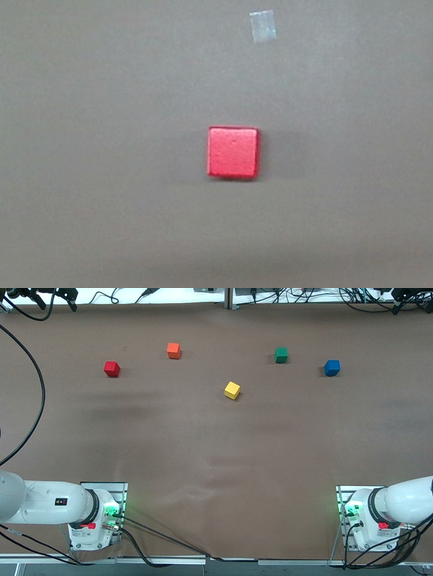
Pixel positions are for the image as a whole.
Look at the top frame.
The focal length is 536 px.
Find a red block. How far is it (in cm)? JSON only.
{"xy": [235, 152], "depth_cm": 52.7}
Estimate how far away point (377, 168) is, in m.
0.572
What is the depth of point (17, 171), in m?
0.583
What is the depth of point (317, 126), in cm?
56.6
